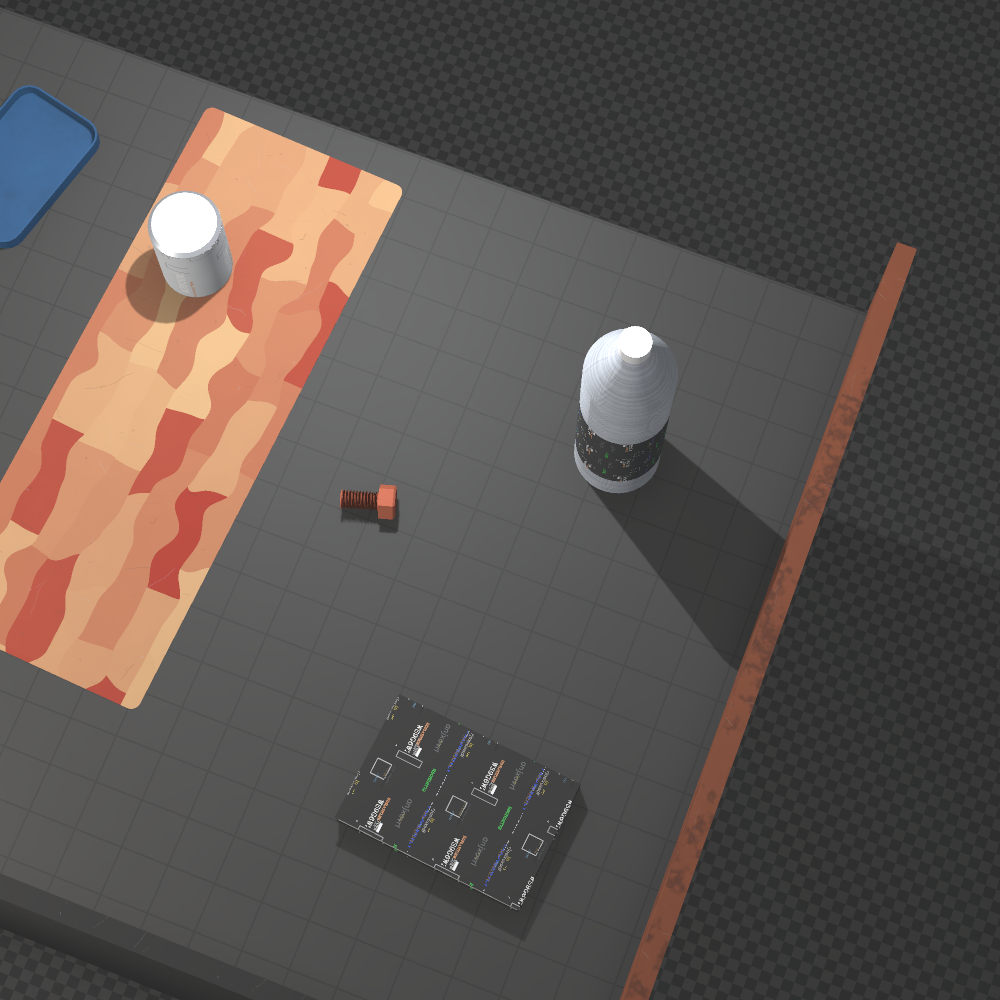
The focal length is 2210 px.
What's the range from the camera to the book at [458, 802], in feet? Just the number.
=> 7.0
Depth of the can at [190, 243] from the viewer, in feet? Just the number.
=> 7.3
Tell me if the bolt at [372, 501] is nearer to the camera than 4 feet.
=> no
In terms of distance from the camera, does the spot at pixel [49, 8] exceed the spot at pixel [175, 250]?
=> yes
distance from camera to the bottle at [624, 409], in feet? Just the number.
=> 6.6
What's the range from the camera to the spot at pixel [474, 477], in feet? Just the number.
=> 7.4
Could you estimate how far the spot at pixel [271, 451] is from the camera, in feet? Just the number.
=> 7.4
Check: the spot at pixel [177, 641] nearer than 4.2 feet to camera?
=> no
